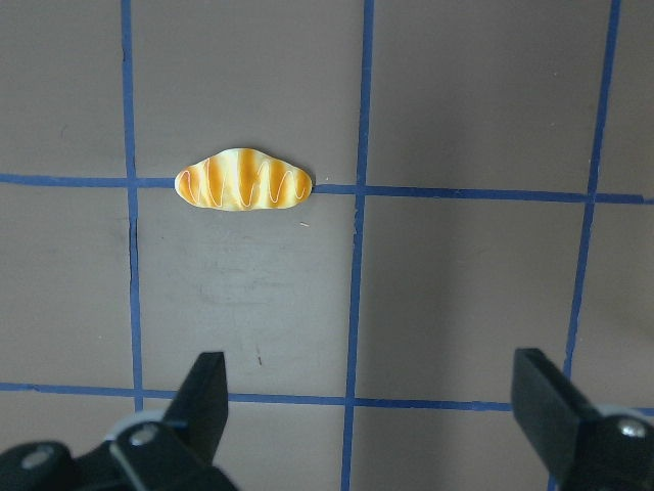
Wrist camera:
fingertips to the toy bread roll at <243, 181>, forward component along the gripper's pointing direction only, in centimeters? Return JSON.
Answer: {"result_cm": 34.0}
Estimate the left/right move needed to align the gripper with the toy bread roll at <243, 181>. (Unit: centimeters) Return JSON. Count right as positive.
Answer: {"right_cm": -11.2}
